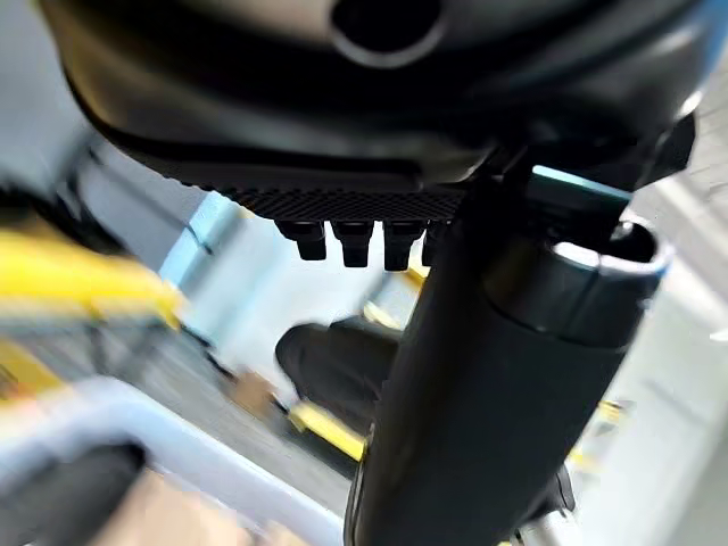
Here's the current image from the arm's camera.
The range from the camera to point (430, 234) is 13.5cm.
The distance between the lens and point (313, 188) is 6.6cm.
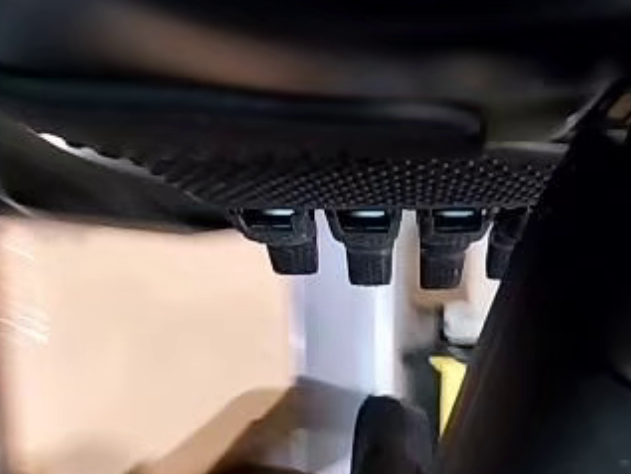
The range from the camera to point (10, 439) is 32.9cm.
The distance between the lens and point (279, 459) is 52.4cm.
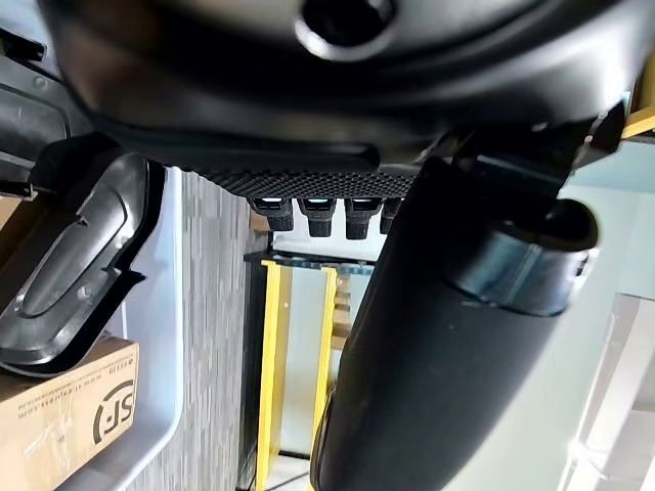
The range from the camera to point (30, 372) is 31.9cm.
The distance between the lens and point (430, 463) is 7.8cm.
